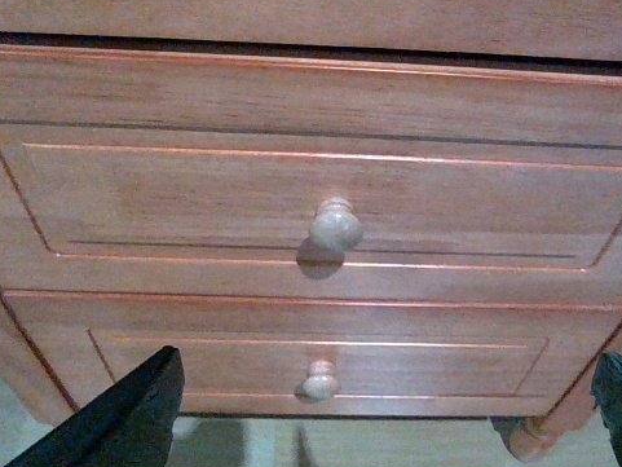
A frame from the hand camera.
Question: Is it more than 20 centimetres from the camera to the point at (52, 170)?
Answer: Yes.

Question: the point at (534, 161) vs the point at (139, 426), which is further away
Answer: The point at (534, 161).

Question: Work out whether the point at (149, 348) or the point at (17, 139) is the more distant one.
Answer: The point at (149, 348).

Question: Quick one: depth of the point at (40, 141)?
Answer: Approx. 22.7 centimetres.

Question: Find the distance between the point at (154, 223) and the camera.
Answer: Approx. 25.7 centimetres.

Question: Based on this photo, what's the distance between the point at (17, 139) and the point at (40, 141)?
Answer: Approx. 1.0 centimetres.

